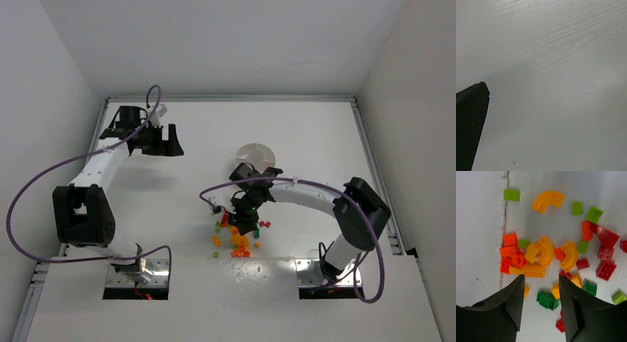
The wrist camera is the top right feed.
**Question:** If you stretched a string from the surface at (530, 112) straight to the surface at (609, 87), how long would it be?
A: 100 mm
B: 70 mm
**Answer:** A

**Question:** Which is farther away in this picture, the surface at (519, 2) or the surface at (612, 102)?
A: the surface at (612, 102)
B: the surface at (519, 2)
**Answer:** A

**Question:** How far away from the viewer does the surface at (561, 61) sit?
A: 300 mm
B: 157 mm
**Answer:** A

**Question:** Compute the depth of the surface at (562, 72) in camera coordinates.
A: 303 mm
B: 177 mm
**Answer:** A

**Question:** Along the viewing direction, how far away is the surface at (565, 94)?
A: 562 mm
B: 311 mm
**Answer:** B

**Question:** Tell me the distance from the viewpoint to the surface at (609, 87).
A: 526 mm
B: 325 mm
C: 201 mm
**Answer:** B

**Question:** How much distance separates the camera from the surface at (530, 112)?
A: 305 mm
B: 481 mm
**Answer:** A

